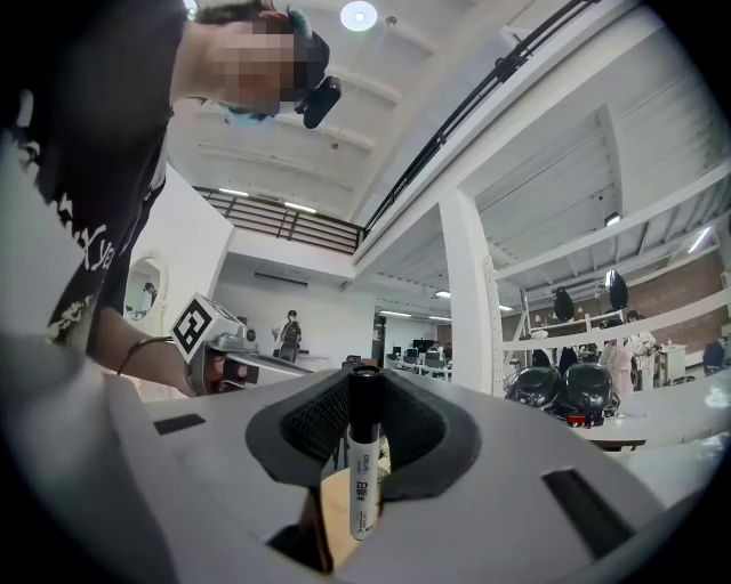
### At what distance from the camera does point (259,278) appear?
About 3.76m.

### Which object has the greater depth, point (259,200) or point (238,261)?
Point (238,261) is further away.

### Depth estimate for point (239,161), please.
Point (239,161) sits about 4.18m away.

